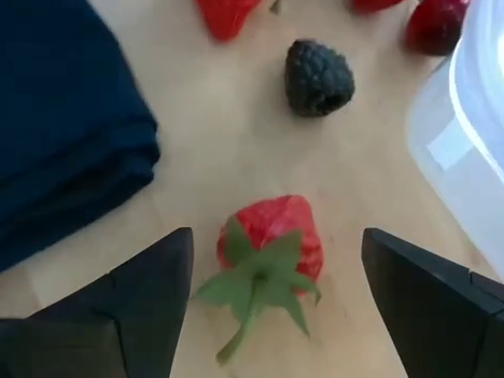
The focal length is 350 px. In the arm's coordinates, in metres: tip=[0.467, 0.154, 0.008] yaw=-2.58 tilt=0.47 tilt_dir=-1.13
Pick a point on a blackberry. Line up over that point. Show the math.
Blackberry: pixel (319, 77)
Where the gripper would land: (288, 243)
Gap right in the image ~ 0.011 m
Gap up in the image ~ 0.052 m
Image right, in the arm's axes = (cos(yaw), sin(yaw)) = (cos(-2.58), sin(-2.58)) = (-0.846, -0.533)
Image up, in the arm's axes = (-sin(yaw), cos(yaw)) = (0.533, -0.846)
Move = gap right * image right + gap up * image up = 0.011 * (-0.846, -0.533) + 0.052 * (0.533, -0.846) = (0.018, -0.050) m
New position = tip + move = (0.467, 0.154) + (0.018, -0.050) = (0.485, 0.104) m
Length of the move = sqrt(0.018**2 + (-0.050)**2) = 0.053 m
Lined up already (within 0.02 m)? 0.053 >= 0.02, so no
